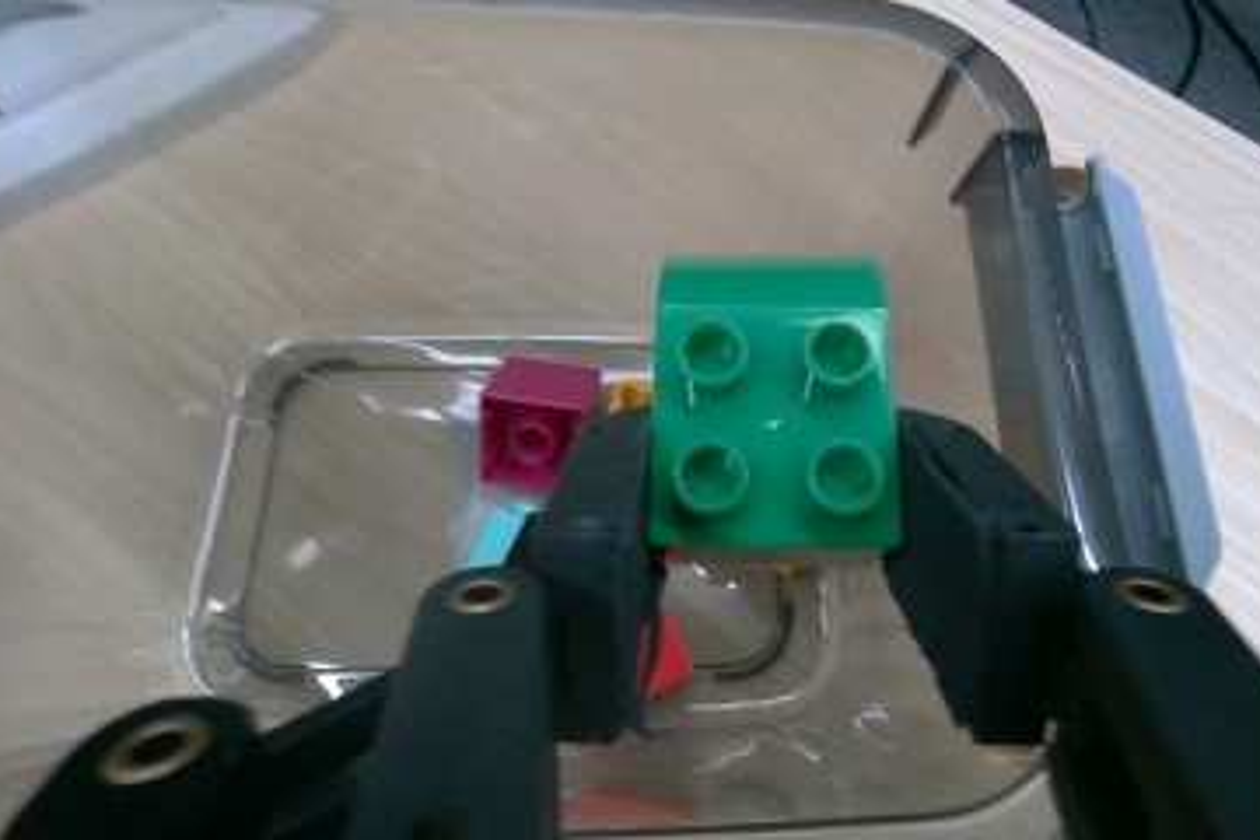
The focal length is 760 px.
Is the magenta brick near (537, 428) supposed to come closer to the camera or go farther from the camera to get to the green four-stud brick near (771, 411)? Closer
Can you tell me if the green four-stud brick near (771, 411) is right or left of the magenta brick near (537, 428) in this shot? Right
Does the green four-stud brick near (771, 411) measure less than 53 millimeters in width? Yes
